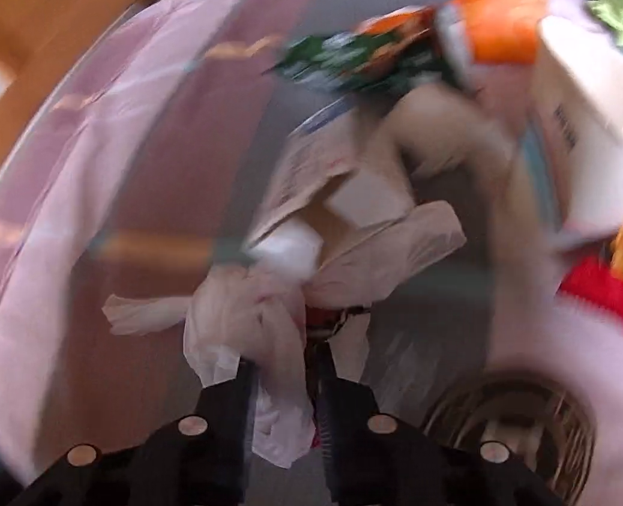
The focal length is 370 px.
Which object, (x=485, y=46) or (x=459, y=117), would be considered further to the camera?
(x=485, y=46)

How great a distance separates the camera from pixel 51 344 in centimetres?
22.7

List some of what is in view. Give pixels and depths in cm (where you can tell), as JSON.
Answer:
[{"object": "white cup-shaped container", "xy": [611, 112]}, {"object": "woven basket", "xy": [509, 424], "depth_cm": 12.5}, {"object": "white plastic bag", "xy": [245, 316], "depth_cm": 10.9}]

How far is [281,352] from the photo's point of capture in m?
0.109

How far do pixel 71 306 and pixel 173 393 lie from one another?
0.126m

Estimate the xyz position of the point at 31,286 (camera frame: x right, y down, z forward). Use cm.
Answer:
(-25.6, 3.0, 26.7)

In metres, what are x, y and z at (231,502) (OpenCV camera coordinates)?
(-0.016, 0.052, 0.063)

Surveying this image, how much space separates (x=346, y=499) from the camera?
0.065 meters

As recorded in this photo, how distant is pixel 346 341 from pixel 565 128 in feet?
0.376

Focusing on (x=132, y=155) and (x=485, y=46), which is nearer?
(x=485, y=46)

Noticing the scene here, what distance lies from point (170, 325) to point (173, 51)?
1.121ft

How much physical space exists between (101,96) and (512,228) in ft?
1.541

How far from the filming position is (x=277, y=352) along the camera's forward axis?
10.9cm

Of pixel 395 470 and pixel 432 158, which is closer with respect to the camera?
pixel 395 470

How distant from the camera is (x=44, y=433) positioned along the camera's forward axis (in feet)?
0.637

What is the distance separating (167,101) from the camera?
313 mm

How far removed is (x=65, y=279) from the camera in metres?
0.252

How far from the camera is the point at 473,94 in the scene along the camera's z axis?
7.86 inches
